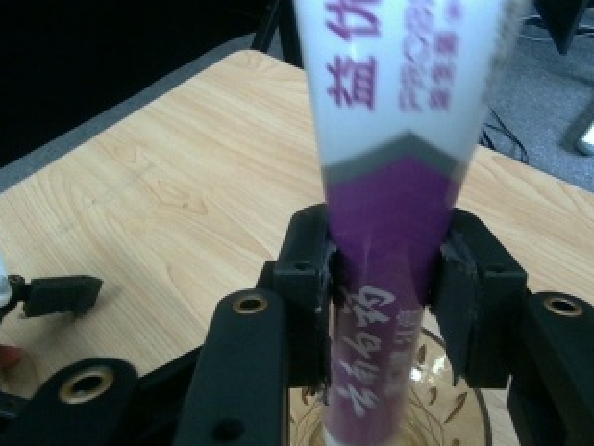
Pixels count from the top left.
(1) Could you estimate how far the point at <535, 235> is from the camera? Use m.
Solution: The depth is 0.290 m.
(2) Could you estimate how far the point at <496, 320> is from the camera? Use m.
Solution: Its depth is about 0.072 m.
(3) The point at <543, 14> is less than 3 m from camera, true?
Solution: Yes
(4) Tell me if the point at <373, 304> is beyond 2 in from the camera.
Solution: Yes
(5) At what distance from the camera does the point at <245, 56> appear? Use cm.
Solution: Approximately 48.4 cm.
